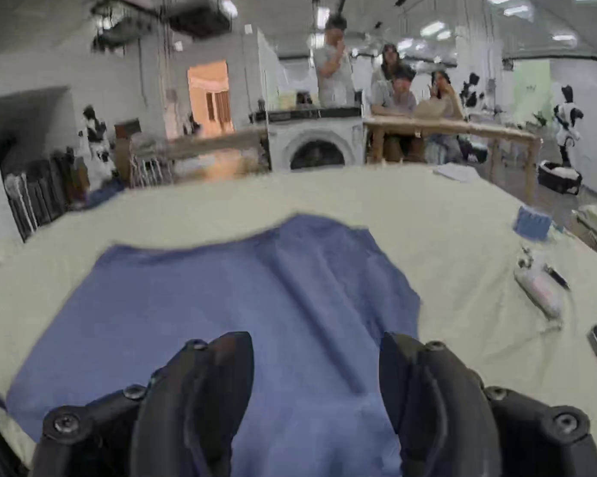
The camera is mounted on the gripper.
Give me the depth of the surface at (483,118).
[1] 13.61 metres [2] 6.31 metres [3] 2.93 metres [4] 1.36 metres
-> [3]
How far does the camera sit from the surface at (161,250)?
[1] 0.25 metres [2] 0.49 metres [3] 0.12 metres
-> [2]
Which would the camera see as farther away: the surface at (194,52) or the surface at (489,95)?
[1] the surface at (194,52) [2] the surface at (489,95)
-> [1]
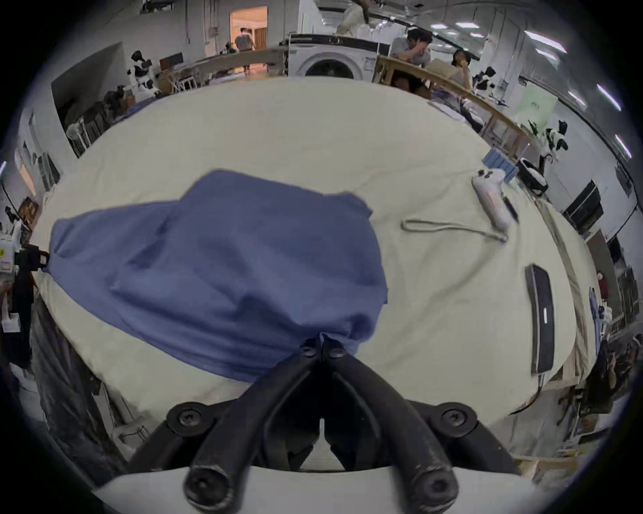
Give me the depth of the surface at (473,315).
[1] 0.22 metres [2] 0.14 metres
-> [2]
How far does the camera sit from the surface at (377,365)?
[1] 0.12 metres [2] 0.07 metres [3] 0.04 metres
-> [1]
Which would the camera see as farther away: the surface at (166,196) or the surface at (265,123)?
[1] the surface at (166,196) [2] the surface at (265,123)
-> [2]
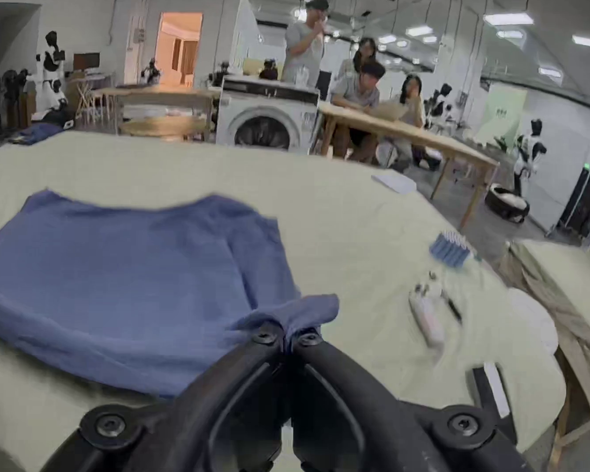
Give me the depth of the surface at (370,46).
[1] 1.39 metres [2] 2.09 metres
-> [2]
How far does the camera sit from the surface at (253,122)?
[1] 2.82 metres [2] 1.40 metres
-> [2]
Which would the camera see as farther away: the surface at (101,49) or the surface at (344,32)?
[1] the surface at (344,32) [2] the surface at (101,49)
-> [1]
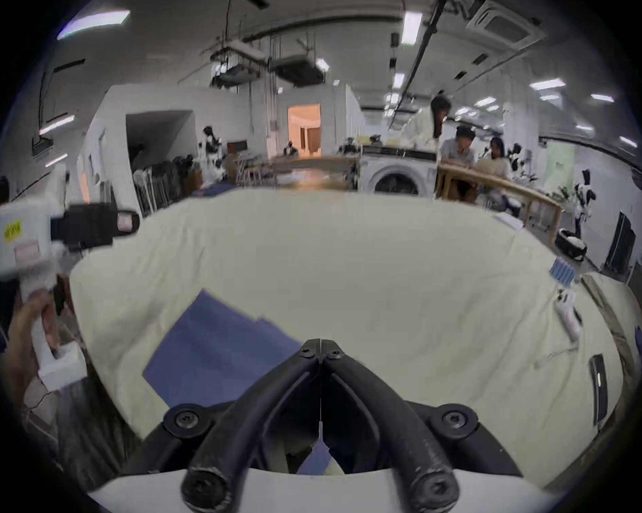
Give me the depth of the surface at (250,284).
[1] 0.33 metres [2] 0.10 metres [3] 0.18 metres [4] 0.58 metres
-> [1]
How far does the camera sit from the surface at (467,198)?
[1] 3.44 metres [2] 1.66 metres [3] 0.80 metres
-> [2]
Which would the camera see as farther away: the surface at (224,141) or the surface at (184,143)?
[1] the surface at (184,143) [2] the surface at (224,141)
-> [2]
